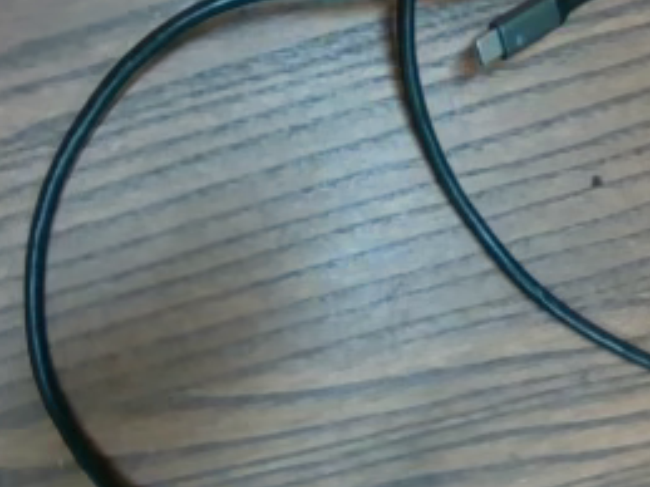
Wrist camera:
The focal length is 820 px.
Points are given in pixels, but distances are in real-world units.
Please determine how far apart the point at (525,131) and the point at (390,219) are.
4.8 centimetres

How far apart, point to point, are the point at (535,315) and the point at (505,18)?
8.7 centimetres

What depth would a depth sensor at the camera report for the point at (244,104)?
23.3 centimetres

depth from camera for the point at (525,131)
23.9 centimetres

